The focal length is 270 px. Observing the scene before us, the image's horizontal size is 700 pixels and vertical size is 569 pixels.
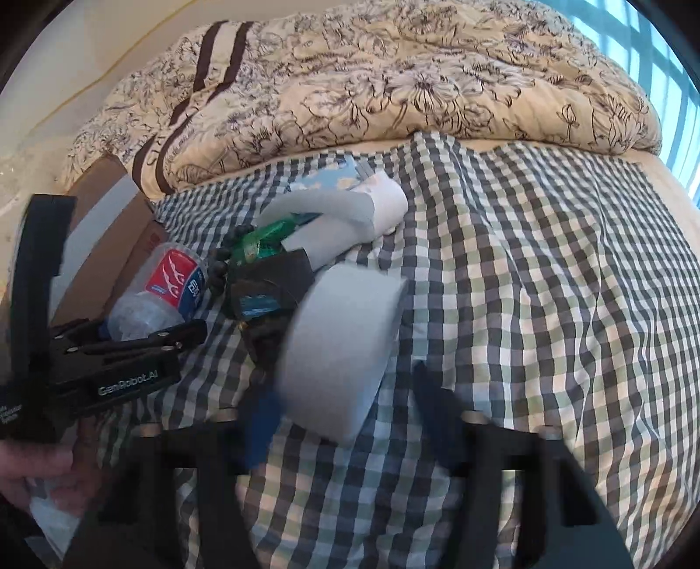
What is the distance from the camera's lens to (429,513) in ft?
0.320

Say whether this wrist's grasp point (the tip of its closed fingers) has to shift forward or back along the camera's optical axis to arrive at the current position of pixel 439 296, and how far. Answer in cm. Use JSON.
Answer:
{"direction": "forward", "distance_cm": 3.8}

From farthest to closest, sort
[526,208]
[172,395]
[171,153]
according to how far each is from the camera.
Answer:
[171,153]
[526,208]
[172,395]

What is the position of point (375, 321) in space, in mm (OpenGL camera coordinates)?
(10, -11, -102)

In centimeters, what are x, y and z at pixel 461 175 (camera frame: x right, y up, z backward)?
(9.8, 10.4, -20.7)

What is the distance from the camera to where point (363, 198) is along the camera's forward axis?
16.4 centimetres

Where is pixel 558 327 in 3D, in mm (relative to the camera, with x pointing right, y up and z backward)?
(129, -21, -129)

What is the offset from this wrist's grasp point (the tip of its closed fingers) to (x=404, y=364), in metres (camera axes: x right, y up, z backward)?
(0.031, -0.005, -0.024)

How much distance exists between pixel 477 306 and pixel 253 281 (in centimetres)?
13.1

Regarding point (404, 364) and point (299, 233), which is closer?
point (404, 364)

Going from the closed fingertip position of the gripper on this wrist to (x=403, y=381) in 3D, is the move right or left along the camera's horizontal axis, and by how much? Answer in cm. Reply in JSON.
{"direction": "right", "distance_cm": 3.0}

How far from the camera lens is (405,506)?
10.4 cm

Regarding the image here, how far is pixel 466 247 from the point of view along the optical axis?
174 mm

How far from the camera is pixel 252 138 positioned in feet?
1.027

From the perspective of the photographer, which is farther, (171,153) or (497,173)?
(171,153)

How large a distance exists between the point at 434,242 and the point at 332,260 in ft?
0.256

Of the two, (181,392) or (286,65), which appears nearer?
(181,392)

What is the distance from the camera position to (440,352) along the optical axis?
5.88 inches

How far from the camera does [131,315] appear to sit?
0.142 meters

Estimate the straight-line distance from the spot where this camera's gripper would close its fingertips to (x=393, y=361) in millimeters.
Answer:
37

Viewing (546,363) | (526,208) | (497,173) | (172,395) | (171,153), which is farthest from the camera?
(171,153)

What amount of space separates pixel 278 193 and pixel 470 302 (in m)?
0.229

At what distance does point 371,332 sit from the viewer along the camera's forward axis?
3.95 inches

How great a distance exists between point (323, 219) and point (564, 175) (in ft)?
0.829

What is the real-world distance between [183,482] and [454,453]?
6.68 inches

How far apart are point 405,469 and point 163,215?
454 millimetres

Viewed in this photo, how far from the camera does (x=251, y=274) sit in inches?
5.62
